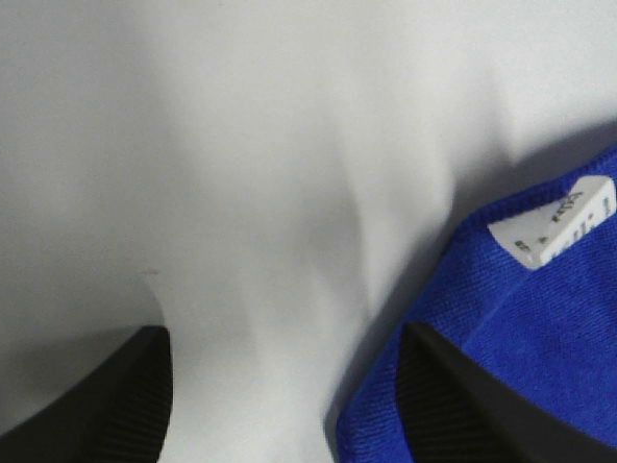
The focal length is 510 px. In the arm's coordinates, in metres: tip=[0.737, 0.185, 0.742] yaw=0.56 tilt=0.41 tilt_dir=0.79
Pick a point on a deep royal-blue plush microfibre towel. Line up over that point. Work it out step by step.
Deep royal-blue plush microfibre towel: at (539, 327)
Where the gripper would land: (258, 334)
Offset right in the picture ≈ 0.101 m
Offset up in the picture ≈ -0.015 m
Picture right, in the arm's axes = (cos(yaw), sin(yaw)) = (cos(0.56), sin(0.56)) = (0.847, 0.531)
Picture up, in the arm's axes = (-sin(yaw), cos(yaw)) = (-0.531, 0.847)
Move = offset right × picture right + offset up × picture up = 0.101 × (0.847, 0.531) + (-0.015) × (-0.531, 0.847) = (0.094, 0.041) m
Goal = tip + move = (0.737, 0.185) + (0.094, 0.041) = (0.831, 0.226) m
Length of the move = √(0.094² + 0.041²) = 0.103 m
Already lined up (within 0.02 m)? 0.103 ≥ 0.02, so no
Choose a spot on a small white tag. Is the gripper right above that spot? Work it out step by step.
Small white tag: at (537, 235)
Where the gripper would land: (258, 334)
Offset right in the picture ≈ 0.064 m
Offset up in the picture ≈ 0.027 m
Picture right, in the arm's axes = (cos(yaw), sin(yaw)) = (cos(0.56), sin(0.56)) = (0.847, 0.531)
Picture up, in the arm's axes = (-sin(yaw), cos(yaw)) = (-0.531, 0.847)
Move = offset right × picture right + offset up × picture up = 0.064 × (0.847, 0.531) + 0.027 × (-0.531, 0.847) = (0.040, 0.057) m
Goal = tip + move = (0.737, 0.185) + (0.040, 0.057) = (0.777, 0.242) m
Length of the move = √(0.040² + 0.057²) = 0.070 m
Lined up (within 0.02 m)? 0.070 ≥ 0.02, so no
